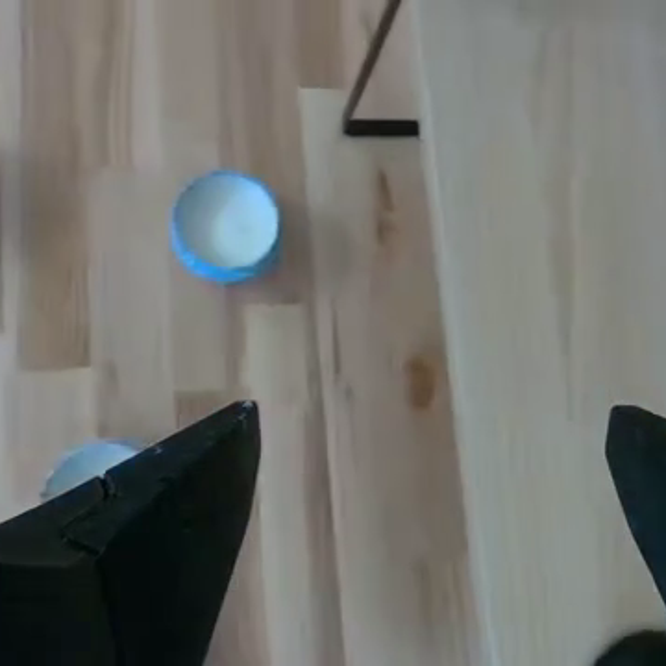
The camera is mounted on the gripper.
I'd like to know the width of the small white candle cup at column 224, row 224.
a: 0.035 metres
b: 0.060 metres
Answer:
b
